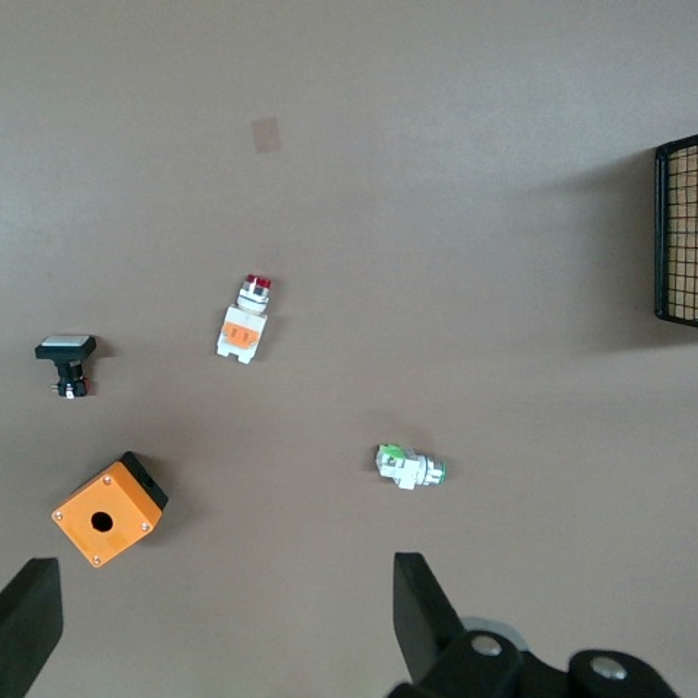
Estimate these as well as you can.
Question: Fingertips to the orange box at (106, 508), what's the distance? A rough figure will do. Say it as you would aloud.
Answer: four hundred nine millimetres

